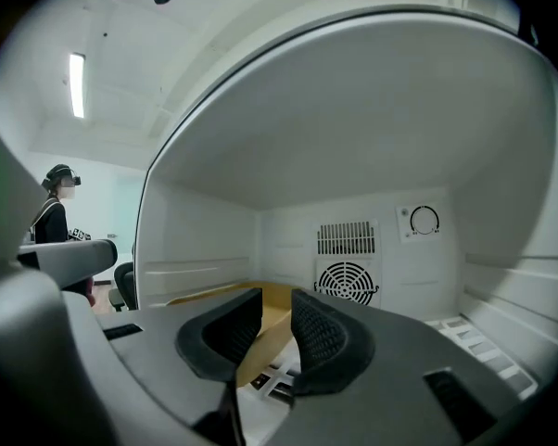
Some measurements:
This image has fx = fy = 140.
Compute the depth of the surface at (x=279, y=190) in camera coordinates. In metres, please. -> 0.193
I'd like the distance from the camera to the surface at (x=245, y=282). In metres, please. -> 0.254
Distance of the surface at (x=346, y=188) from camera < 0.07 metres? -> No.
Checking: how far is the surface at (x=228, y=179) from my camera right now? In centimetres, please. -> 15.5
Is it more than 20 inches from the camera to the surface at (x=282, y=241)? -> No.
